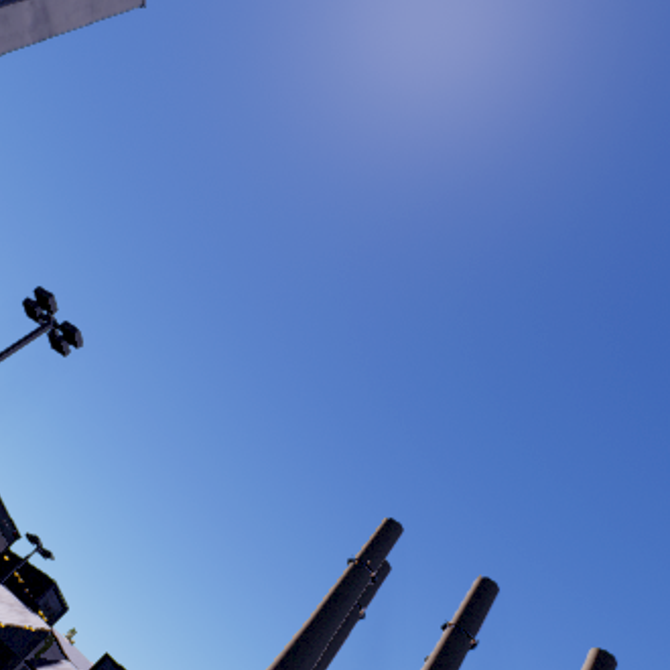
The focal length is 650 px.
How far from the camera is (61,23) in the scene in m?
15.4

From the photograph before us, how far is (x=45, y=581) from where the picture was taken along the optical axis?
47177mm

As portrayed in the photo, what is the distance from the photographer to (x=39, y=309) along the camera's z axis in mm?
19374

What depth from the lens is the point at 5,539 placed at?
31.4 ft
